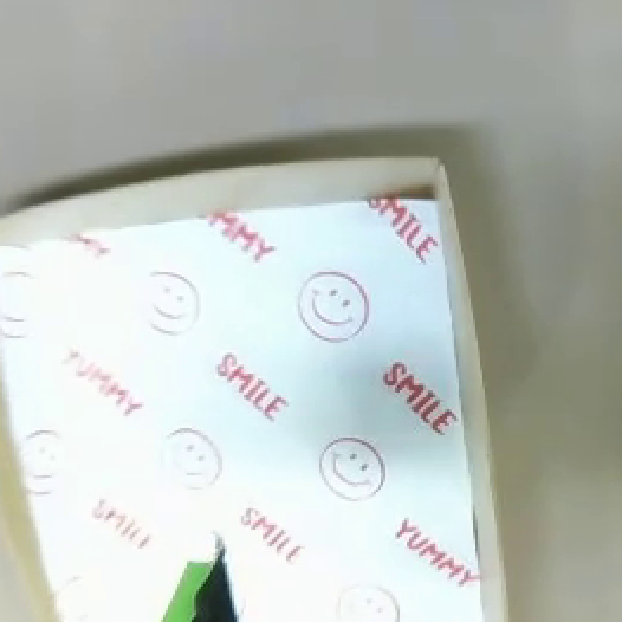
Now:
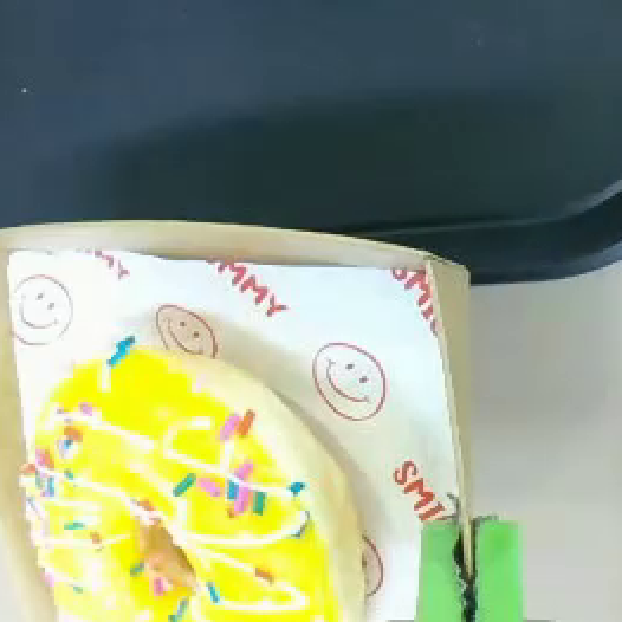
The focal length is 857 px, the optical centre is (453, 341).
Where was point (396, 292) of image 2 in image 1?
moved
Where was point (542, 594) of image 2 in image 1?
out of view
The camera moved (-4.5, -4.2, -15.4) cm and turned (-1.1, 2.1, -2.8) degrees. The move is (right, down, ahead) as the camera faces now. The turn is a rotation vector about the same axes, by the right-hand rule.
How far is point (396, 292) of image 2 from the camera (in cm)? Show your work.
Match in image 1: it moved, so can't triangulate
Depth ≈ 15.5 cm
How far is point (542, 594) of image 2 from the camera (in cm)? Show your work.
Match in image 1: out of view, so can't triangulate
Depth ≈ 38.5 cm
